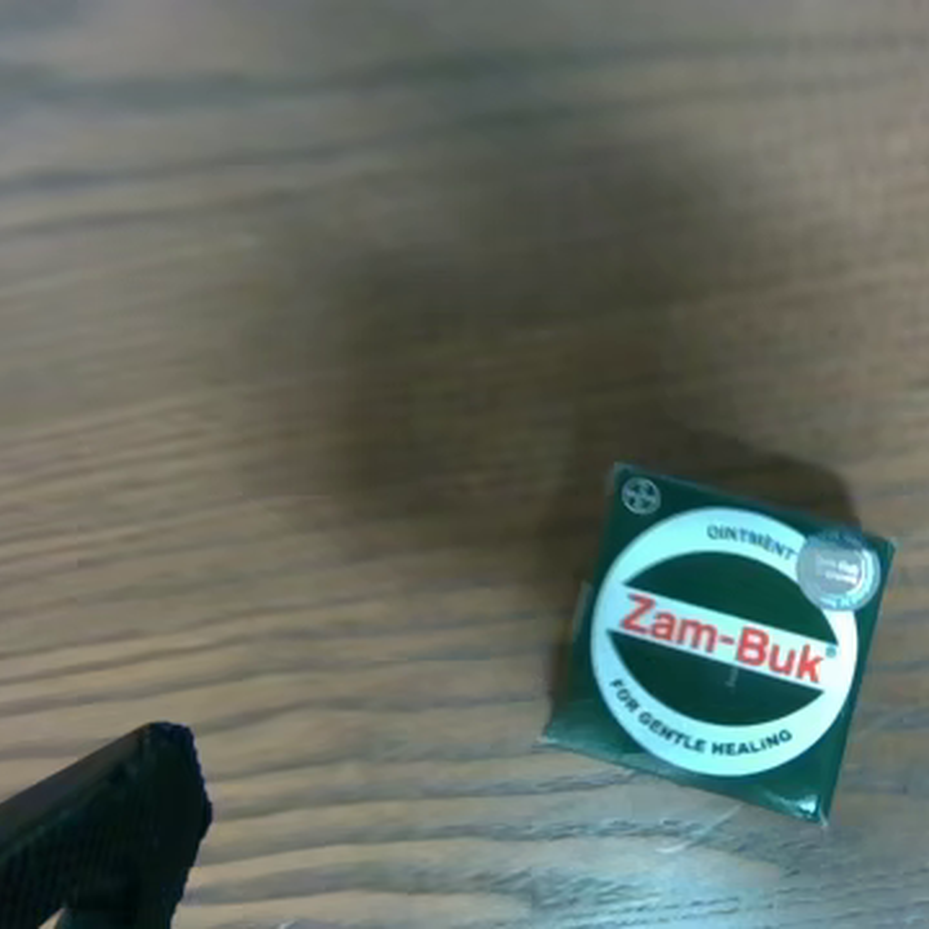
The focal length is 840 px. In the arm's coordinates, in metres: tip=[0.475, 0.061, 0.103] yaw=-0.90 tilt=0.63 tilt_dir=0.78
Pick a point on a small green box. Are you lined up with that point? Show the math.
Small green box: pixel (718, 649)
Spot straight below the gripper: (607, 692)
Gap right in the image ~ 0.024 m
Gap up in the image ~ 0.009 m
Image right, in the arm's axes = (cos(yaw), sin(yaw)) = (cos(-0.90), sin(-0.90)) = (0.622, -0.783)
Image up, in the arm's axes = (-sin(yaw), cos(yaw)) = (0.783, 0.622)
Move = gap right * image right + gap up * image up = 0.024 * (0.622, -0.783) + 0.009 * (0.783, 0.622) = (0.022, -0.013) m
New position = tip + move = (0.475, 0.061) + (0.022, -0.013) = (0.497, 0.048) m
Length of the move = sqrt(0.022**2 + (-0.013)**2) = 0.026 m
Lined up (within 0.02 m)? 0.026 >= 0.02, so no
